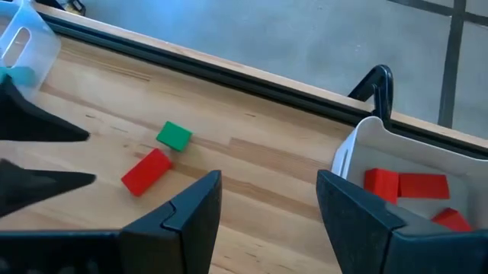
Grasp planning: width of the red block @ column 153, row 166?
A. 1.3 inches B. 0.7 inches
A
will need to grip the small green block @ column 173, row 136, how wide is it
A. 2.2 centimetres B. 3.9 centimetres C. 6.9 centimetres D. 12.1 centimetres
B
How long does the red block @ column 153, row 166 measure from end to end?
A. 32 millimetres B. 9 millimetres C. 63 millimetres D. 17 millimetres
C
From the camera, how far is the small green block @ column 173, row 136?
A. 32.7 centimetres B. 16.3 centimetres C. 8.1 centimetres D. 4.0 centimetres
A
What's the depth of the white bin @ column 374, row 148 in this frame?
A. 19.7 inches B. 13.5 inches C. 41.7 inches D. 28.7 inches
B
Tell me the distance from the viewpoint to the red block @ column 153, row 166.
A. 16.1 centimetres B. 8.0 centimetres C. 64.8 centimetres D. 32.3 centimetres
D
